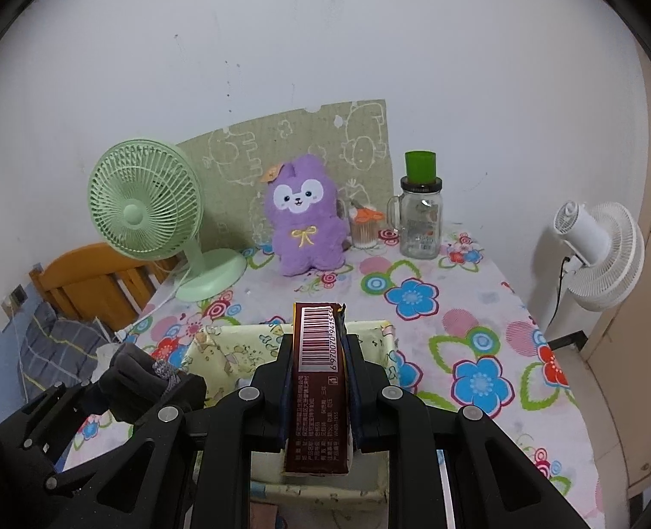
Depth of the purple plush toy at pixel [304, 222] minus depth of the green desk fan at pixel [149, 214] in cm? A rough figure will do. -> Approx. 12 cm
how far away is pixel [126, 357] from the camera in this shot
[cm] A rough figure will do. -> Approx. 10 cm
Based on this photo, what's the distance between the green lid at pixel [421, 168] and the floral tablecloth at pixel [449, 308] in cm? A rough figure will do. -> Approx. 22 cm
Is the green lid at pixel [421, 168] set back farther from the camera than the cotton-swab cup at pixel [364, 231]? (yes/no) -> No
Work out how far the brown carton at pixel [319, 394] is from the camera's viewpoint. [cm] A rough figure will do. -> Approx. 9 cm
